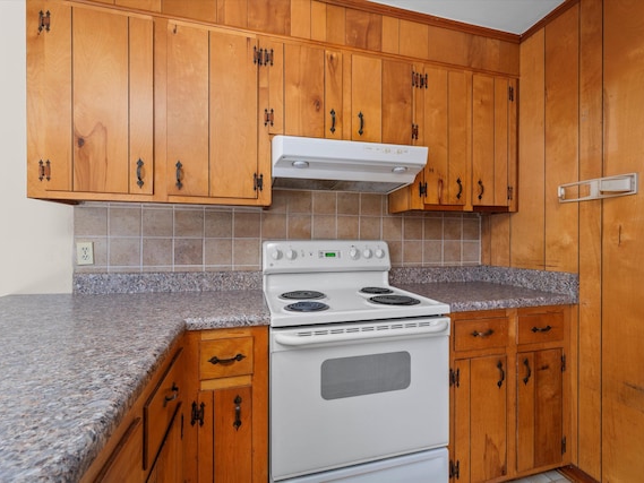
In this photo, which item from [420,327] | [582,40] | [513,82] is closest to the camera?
[420,327]

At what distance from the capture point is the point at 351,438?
1307 millimetres

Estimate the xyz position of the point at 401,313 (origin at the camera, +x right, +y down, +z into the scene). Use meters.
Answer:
(0.34, 0.31, 1.34)

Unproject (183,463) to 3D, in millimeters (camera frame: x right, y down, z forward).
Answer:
(-510, 821, 1182)

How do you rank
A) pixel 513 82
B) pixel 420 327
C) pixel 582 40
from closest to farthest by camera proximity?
pixel 420 327 → pixel 582 40 → pixel 513 82

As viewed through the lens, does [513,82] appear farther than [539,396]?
Yes

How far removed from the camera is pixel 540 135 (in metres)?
1.83

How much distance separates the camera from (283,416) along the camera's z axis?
1249 mm

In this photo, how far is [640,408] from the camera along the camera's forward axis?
1336 mm

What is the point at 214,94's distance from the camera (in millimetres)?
1524

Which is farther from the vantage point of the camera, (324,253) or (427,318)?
(324,253)

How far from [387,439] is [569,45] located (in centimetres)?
219

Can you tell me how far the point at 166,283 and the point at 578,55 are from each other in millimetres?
2471

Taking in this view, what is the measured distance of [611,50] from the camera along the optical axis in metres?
1.45

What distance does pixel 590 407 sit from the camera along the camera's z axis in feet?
5.06

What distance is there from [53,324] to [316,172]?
120 centimetres

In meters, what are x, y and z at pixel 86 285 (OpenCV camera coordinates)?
(-1.20, 0.23, 1.64)

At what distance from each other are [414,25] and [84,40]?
165cm

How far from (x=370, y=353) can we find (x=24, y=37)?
225 cm

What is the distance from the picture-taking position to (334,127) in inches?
65.4

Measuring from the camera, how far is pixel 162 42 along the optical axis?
4.83 feet

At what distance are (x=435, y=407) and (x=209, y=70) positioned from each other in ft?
6.17

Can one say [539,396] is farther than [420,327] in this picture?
Yes
